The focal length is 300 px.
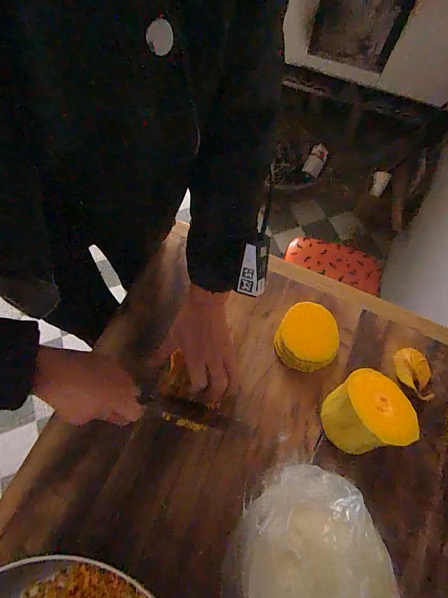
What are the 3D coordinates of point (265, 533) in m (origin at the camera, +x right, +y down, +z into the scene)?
(0.046, 0.255, 0.323)

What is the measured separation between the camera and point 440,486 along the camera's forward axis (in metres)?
0.379

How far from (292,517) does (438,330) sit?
344 mm

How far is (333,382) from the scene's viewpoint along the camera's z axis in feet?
1.398

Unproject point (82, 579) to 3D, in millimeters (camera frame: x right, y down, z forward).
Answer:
(-162, 321, 340)

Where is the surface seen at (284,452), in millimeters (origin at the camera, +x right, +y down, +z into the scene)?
(80, 203, 394)

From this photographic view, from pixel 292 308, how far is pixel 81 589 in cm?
42.4

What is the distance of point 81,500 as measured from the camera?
0.377 m

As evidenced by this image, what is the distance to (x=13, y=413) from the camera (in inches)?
45.07

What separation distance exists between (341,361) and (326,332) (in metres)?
0.047

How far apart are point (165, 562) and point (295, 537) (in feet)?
0.528

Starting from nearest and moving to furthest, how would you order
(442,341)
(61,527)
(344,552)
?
(344,552), (61,527), (442,341)

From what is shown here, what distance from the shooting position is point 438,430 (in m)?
0.396

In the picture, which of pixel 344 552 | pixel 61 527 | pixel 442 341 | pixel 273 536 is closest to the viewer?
pixel 344 552

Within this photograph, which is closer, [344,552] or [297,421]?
[344,552]

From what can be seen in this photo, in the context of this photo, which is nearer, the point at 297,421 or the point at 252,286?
the point at 252,286

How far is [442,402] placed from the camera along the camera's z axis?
0.417m

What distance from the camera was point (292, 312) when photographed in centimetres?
44.6

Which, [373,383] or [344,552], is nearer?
[344,552]

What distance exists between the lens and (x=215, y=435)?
40.2cm

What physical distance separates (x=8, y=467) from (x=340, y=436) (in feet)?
4.023

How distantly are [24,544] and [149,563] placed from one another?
0.151 m

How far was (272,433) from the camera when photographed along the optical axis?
405mm
